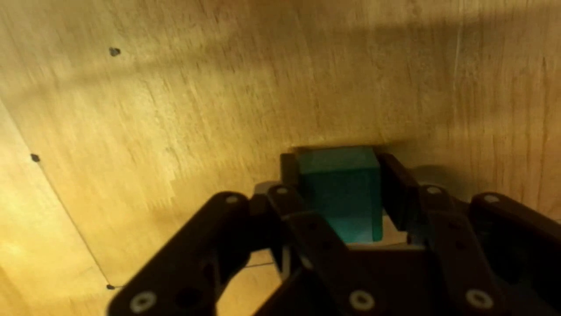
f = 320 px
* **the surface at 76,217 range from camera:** 206 mm.
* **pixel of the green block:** 344,198
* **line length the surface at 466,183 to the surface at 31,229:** 269 mm.
